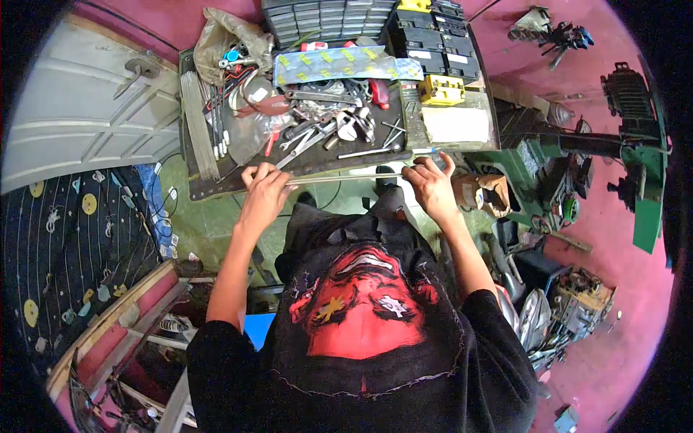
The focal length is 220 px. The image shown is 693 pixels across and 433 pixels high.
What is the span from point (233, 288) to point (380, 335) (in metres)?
0.293

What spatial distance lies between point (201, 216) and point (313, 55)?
1304mm

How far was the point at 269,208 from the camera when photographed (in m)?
0.402

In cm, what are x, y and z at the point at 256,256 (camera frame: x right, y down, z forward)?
(-55.2, 26.0, 138.6)

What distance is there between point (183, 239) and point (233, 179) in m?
1.175

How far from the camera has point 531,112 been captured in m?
0.805

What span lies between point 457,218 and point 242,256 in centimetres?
42.3

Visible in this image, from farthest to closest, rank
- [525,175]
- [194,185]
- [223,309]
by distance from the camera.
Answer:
[525,175], [194,185], [223,309]

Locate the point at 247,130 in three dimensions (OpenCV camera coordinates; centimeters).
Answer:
(-23.1, -21.6, 49.1)

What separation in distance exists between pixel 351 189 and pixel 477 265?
3.360 ft

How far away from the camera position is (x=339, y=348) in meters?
0.210

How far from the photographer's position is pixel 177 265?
1314 mm

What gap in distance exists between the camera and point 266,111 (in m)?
0.461

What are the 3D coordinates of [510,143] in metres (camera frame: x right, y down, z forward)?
(0.865, -0.375, 0.837)

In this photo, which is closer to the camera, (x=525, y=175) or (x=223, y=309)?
(x=223, y=309)

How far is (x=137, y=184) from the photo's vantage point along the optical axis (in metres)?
1.118

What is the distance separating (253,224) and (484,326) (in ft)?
1.510

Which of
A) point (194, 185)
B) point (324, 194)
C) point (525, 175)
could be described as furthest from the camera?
point (324, 194)

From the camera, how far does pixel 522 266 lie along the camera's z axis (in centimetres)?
141.2

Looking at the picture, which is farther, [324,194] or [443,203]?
[324,194]

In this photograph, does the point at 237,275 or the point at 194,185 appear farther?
the point at 194,185

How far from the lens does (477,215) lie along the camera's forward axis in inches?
56.17

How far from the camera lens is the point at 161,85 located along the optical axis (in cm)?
46.1
